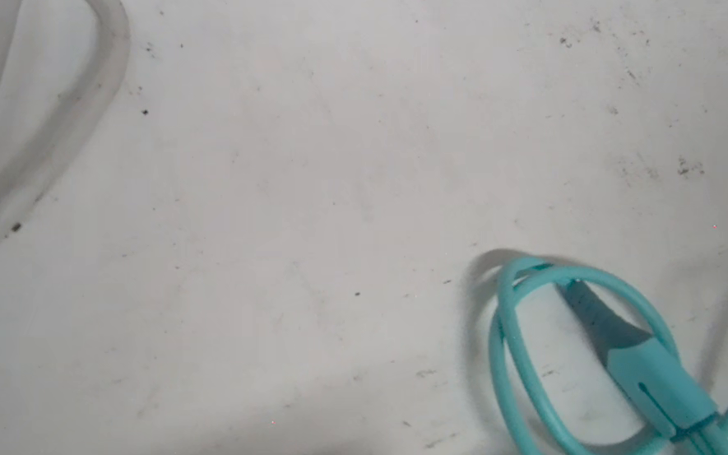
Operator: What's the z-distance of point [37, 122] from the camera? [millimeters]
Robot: 125
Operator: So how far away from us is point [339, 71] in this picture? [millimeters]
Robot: 166
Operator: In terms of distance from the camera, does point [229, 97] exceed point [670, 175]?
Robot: No
